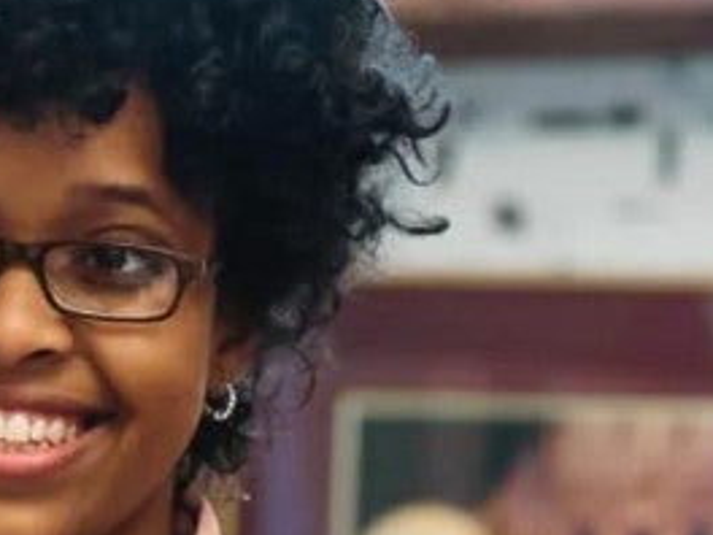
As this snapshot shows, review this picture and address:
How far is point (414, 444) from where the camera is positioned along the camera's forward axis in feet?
8.10

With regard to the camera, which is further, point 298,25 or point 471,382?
point 471,382

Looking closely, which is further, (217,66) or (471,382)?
(471,382)

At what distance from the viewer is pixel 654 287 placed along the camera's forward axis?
244cm

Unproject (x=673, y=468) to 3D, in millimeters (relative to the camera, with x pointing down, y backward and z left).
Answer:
(182, -2399, -288)

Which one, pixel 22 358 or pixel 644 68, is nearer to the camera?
pixel 22 358

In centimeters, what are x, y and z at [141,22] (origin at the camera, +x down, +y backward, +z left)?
(-14, -148, 12)

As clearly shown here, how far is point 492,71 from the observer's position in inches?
100

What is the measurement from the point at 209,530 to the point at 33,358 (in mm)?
194

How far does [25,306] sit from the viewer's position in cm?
142

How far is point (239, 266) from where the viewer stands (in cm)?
155

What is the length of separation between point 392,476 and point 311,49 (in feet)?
3.16

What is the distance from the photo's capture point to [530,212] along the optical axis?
8.26 feet

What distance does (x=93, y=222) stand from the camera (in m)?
1.43

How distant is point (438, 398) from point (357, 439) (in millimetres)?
87

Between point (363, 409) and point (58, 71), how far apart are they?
1.10 metres

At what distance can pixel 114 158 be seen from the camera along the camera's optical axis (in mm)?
1443

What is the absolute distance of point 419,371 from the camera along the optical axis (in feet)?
8.14

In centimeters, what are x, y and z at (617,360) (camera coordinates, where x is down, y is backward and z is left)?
(9, -244, -24)

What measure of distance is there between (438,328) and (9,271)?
1102 millimetres

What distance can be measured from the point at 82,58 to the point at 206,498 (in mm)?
343
